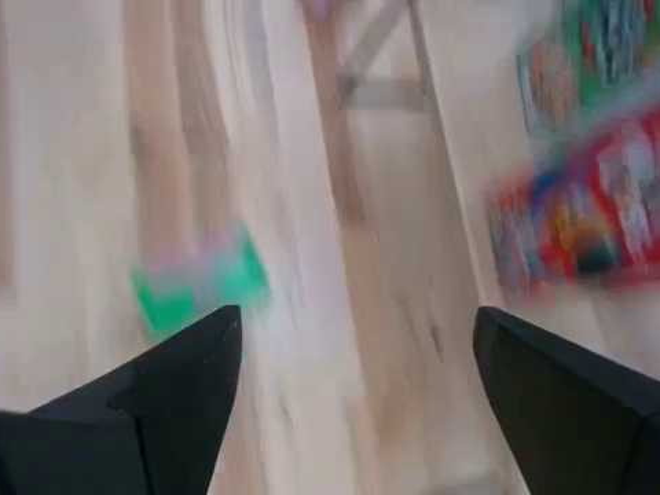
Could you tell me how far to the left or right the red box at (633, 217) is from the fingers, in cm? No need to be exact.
right 13 centimeters
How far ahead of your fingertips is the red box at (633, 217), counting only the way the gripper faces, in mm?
96 millimeters
